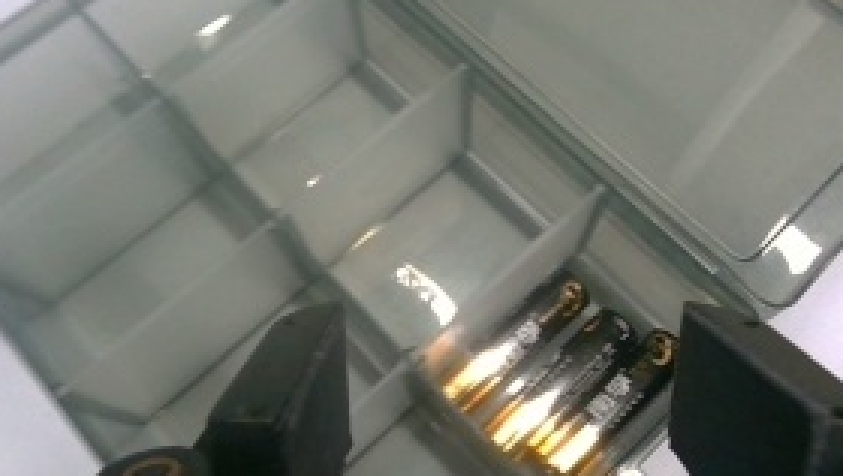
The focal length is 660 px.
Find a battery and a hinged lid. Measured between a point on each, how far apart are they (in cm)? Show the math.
Battery: pixel (564, 381), depth ≈ 17.1 cm
Hinged lid: pixel (754, 85), depth ≈ 21.0 cm
Difference in the image plane ≈ 11.4 cm
Depth difference = 21.0 - 17.1 = 3.9 cm
Total distance = √(difference in the image plane² + depth difference²) = √(11.4² + 3.9²) = 12.0 cm
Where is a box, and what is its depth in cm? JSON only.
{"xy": [233, 143], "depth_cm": 19.9}
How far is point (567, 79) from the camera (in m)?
0.213
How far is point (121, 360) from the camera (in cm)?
15.3
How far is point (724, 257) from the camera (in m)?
0.192
